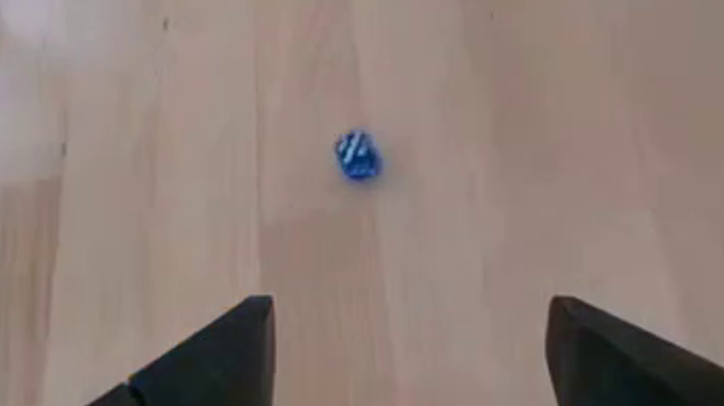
[INFO] the tiny blue die near 353,155 distance from lens: 0.254m
[INFO] lens-to-pixel 1,1 distance: 0.363m
[INFO] pixel 287,13 distance from viewpoint: 0.303m
[INFO] depth of pixel 679,137: 0.233m
[INFO] depth to pixel 29,310: 0.280m
[INFO] estimated 3D distance, pixel 679,137 to the tiny blue die near 353,155: 0.115m
